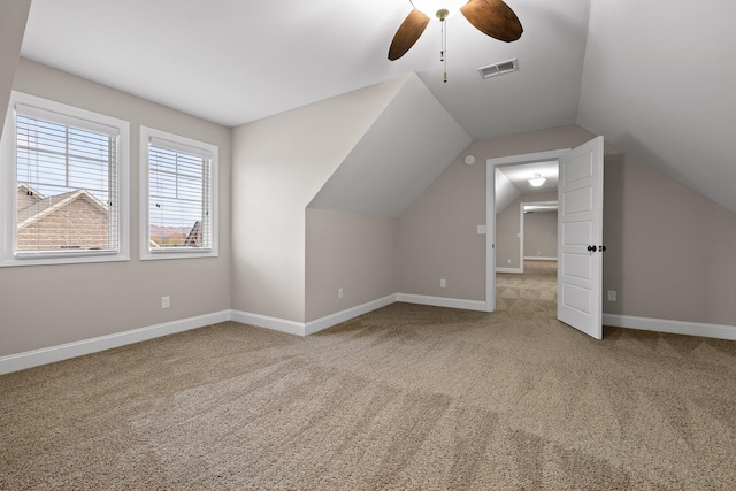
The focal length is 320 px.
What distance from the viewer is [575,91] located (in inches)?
124

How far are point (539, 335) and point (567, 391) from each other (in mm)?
1358

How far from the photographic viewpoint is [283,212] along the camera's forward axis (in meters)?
3.62

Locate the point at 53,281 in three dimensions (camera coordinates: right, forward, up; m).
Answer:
(-2.59, 2.66, -0.29)

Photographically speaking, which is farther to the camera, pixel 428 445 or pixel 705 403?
pixel 705 403

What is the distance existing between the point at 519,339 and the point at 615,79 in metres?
2.46

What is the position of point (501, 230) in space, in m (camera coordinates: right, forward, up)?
(4.20, 10.12, 0.47)

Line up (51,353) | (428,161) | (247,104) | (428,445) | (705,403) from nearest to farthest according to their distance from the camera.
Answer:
(428,445), (705,403), (51,353), (247,104), (428,161)

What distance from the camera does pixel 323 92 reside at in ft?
10.5

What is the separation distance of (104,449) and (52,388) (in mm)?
1070

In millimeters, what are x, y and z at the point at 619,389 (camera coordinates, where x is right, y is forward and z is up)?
(1729, 2223, -989)

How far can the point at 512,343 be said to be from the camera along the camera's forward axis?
3.21 m

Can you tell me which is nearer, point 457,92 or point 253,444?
point 253,444

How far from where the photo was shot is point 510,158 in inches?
174

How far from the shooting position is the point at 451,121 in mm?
3951

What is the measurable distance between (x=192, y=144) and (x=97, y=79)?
97cm

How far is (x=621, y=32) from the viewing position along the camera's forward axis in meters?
2.08

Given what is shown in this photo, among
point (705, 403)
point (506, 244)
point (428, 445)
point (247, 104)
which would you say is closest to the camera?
point (428, 445)

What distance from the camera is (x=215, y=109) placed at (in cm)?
351

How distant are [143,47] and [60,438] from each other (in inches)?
101

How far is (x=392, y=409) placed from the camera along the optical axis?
6.45ft

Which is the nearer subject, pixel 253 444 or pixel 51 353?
pixel 253 444

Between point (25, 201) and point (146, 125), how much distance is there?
3.93ft
